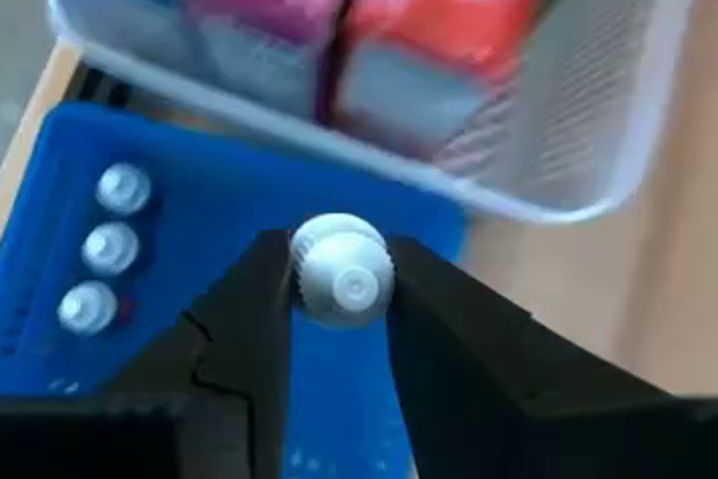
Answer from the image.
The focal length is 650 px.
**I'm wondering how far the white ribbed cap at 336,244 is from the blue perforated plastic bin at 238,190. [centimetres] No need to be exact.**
17

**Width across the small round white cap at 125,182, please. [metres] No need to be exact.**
0.02

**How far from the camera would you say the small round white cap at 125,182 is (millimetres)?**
238

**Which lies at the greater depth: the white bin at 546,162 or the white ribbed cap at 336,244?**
white bin

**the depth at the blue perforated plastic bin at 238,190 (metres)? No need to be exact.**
0.26

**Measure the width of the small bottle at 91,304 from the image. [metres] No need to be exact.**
0.02

